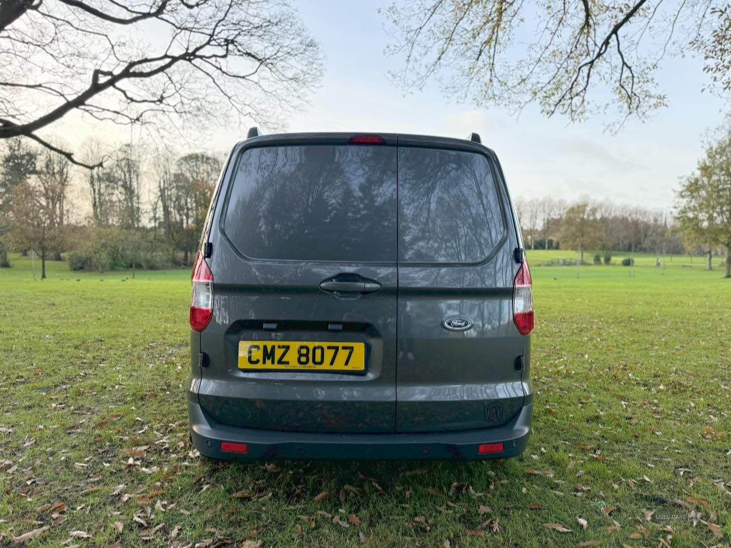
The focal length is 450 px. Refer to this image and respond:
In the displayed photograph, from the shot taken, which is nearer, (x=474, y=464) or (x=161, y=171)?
(x=474, y=464)

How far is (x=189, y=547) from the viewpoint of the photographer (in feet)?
7.58

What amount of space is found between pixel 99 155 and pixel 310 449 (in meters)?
39.0

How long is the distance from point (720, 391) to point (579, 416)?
86.0 inches

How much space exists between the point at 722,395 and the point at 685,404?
2.39 ft

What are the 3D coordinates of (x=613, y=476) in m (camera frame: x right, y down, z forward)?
(1.71, 1.39, 3.11)

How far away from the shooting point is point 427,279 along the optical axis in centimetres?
229

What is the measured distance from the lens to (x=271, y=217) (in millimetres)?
2365

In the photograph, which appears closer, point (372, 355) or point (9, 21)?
point (372, 355)

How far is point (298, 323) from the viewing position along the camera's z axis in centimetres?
230

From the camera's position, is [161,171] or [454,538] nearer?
[454,538]

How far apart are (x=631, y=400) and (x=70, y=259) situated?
1749 inches

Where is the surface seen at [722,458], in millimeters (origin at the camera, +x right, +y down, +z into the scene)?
(2696, 1394, 3408)

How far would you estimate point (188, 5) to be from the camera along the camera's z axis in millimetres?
12187

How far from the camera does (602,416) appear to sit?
4351 millimetres

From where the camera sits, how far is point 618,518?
8.59 ft

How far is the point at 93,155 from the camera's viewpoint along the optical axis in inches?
1451

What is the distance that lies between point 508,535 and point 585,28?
9279 mm

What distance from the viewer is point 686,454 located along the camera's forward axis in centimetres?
348

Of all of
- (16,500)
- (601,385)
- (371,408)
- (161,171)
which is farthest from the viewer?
(161,171)

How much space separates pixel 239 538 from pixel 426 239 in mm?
1858

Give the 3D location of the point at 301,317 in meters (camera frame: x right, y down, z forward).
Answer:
(-0.33, 0.22, 2.29)

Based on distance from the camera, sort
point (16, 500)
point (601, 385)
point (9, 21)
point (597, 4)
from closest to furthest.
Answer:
point (16, 500) → point (601, 385) → point (597, 4) → point (9, 21)
